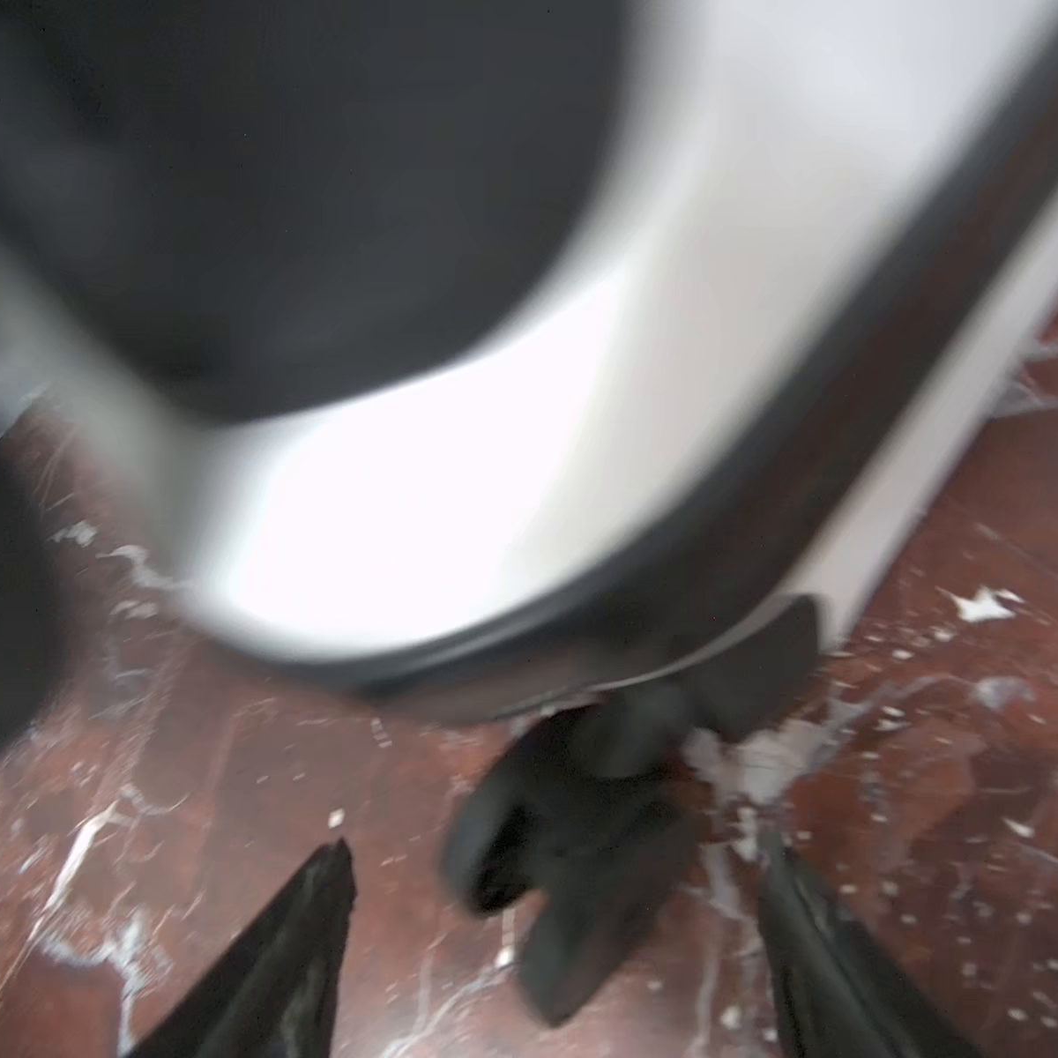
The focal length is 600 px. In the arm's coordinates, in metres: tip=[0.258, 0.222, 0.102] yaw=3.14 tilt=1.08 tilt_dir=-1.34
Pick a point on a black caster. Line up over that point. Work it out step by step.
Black caster: at (553, 839)
Where the gripper would land: (652, 897)
Offset right in the image ≈ -0.017 m
Offset up in the image ≈ 0.010 m
Image right, in the arm's axes = (cos(yaw), sin(yaw)) = (cos(3.14), sin(3.14)) = (-1.000, 0.002)
Image up, in the arm's axes = (-sin(yaw), cos(yaw)) = (-0.002, -1.000)
Move = offset right * image right + offset up * image up = -0.017 * (-1.000, 0.002) + 0.010 * (-0.002, -1.000) = (0.017, -0.010) m
Goal = tip + move = (0.258, 0.222) + (0.017, -0.010) = (0.275, 0.212) m
Length of the move = sqrt(0.017^2 + (-0.010)^2) = 0.01972 m
Lined up before the move (within 0.02 m)? 0.01972 < 0.02, so yes
